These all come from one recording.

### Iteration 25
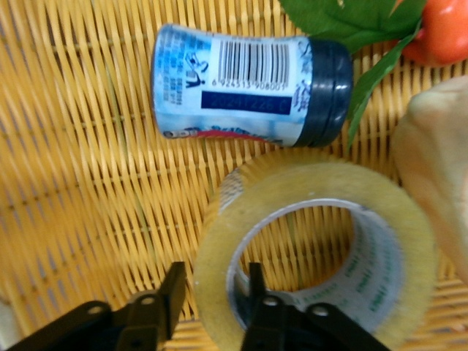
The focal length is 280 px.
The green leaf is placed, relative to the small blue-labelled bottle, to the right in this shot.
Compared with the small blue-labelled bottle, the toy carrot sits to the right in the photo.

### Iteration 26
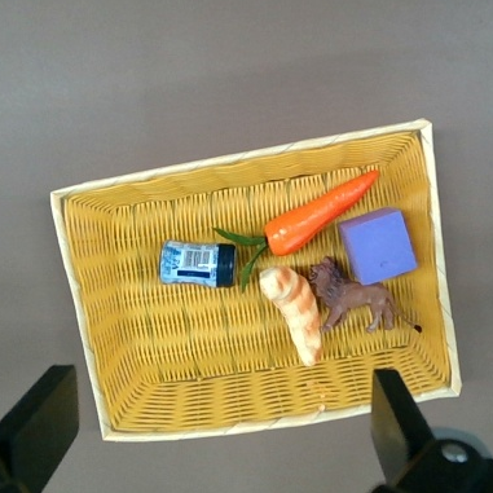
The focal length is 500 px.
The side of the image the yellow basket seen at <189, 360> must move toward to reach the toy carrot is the right.
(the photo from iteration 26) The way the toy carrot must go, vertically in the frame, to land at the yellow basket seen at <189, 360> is down.
